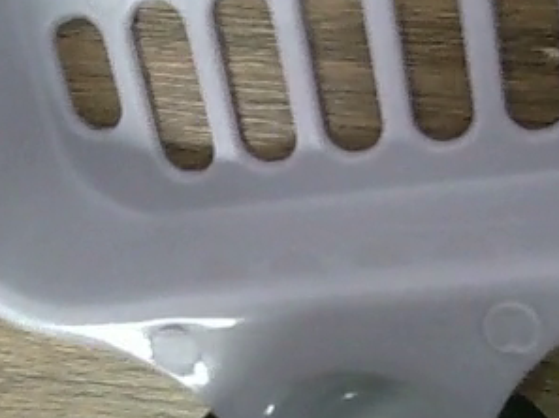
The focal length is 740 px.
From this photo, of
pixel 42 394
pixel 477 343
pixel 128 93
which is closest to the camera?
pixel 477 343

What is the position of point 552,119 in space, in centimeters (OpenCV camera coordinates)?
(3.1, -1.0, 8.0)

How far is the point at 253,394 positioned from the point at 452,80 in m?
0.04

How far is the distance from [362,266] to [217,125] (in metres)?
0.03

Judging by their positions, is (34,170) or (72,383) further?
(72,383)

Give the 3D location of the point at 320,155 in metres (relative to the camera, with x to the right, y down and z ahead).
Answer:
(0.005, -0.007, 0.088)

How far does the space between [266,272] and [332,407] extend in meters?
0.02

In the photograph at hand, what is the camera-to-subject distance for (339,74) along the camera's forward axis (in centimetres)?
8.6

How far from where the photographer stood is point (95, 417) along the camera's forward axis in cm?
11.4

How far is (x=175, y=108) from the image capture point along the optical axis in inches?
3.65

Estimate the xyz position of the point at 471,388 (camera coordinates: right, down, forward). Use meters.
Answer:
(0.020, 0.018, 0.074)

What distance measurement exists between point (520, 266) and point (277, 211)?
30 millimetres

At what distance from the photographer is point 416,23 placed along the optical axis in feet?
0.27

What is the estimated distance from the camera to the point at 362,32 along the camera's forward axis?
0.273 feet

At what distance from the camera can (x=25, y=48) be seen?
0.304 feet

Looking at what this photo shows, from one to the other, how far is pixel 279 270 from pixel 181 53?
30mm

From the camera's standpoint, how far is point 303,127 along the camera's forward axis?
0.289ft

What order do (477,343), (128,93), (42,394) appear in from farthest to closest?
(42,394) > (128,93) > (477,343)

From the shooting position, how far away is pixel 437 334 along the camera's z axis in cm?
7.3

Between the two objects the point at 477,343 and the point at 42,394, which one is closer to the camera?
the point at 477,343

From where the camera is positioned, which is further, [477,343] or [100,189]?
[100,189]

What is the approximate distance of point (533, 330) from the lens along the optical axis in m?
0.07
